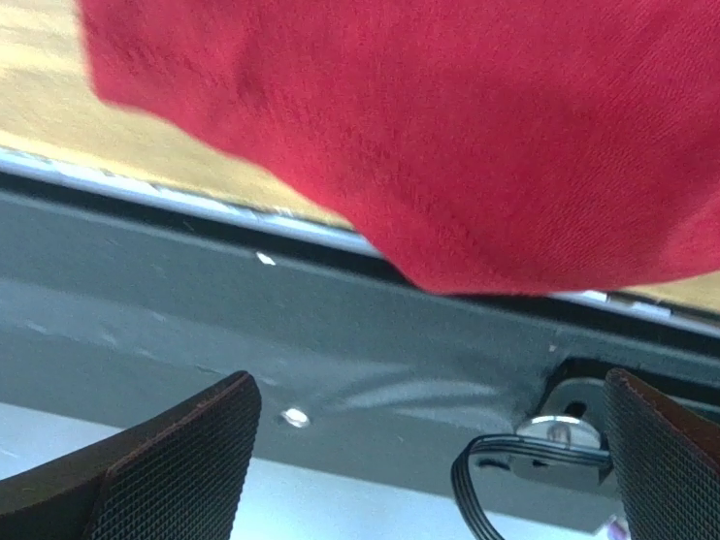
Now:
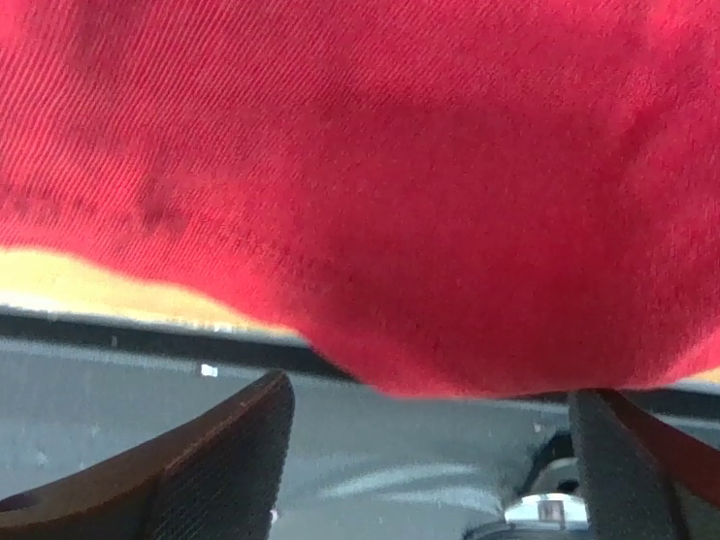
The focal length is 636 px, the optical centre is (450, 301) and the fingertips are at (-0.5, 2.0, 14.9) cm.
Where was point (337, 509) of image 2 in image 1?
[362, 422]
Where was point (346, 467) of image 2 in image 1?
[375, 377]
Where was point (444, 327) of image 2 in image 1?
[475, 216]
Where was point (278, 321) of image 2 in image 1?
[335, 206]
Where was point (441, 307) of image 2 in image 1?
[473, 196]
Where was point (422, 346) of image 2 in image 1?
[455, 234]
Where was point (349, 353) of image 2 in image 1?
[393, 240]
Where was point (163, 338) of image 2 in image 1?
[232, 226]
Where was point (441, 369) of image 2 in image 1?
[470, 256]
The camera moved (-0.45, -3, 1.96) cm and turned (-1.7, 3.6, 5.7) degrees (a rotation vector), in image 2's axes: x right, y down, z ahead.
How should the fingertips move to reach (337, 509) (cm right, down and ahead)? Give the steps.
In image 1: (362, 422)
Lens distortion: small
Corrected for the turn = (362, 422) rotated by (1.7, -3.6, -5.7) degrees = (333, 414)
Shift in y = 414 - 509 = -95 px
Pixels from centre = 414 - 301 = 113 px
Depth = (focal length × move down - pixels from centre × move ahead) / shift = (636 × (-3) - 113 × 1.96) / (-95) = (-1908 - 221.48) / (-95) = -2129.48 / (-95) = 22.4 cm
Right of the camera = (x - centre x) × depth / focal length = (337 - 450) × 22.4 / 636 = -4.0 cm
Down from the camera = (y - centre y) × depth / focal length = (509 - 301) × 22.4 / 636 = 7.3 cm
Offset = (right, down, depth) - fingertips = (-4.0, 7.3, 22.4) - (-0.5, 2.0, 14.9) = (-3.5, 5.3, 7.5) cm
Between the fingers? no
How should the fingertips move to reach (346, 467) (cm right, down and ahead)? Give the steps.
In image 1: (375, 377)
Lens distortion: small
Corrected for the turn = (375, 377) rotated by (1.7, -3.6, -5.7) degrees = (342, 368)
Shift in y = 368 - 467 = -99 px
Pixels from centre = 368 - 301 = 67 px
Depth = (focal length × move down - pixels from centre × move ahead) / shift = (636 × (-3) - 67 × 1.96) / (-99) = (-1908 - 131.32) / (-99) = -2039.32 / (-99) = 20.6 cm
Right of the camera = (x - centre x) × depth / focal length = (346 - 450) × 20.6 / 636 = -3.4 cm
Down from the camera = (y - centre y) × depth / focal length = (467 - 301) × 20.6 / 636 = 5.4 cm
Offset = (right, down, depth) - fingertips = (-3.4, 5.4, 20.6) - (-0.5, 2.0, 14.9) = (-2.9, 3.4, 5.7) cm
Between the fingers? no
